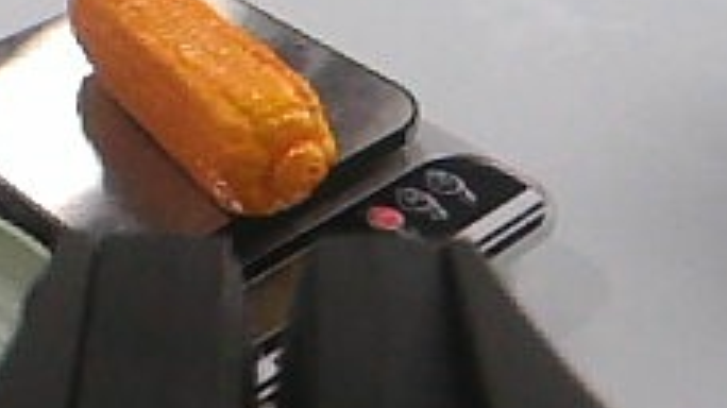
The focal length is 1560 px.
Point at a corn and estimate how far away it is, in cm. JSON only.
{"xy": [208, 90], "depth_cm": 48.0}
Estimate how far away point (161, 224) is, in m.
0.481
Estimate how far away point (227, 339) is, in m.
0.097
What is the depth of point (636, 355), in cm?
48.2
